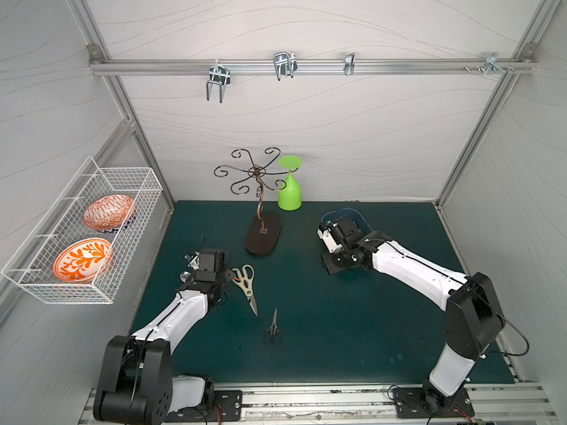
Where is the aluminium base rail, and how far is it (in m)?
(263, 404), 0.764 m
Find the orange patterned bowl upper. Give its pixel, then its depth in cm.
(105, 213), 73.6 cm
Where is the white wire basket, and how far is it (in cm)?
(90, 234), 71.9 cm
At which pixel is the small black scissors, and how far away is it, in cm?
(272, 334), 87.2 cm
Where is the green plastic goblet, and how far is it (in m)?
(290, 192), 0.945 m
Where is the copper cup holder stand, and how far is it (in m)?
(262, 237), 1.108 m
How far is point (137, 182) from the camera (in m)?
0.722
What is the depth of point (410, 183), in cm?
120.7
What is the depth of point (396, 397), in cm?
76.1
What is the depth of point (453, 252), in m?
1.075
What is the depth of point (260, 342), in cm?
85.8
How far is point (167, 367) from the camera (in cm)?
44.3
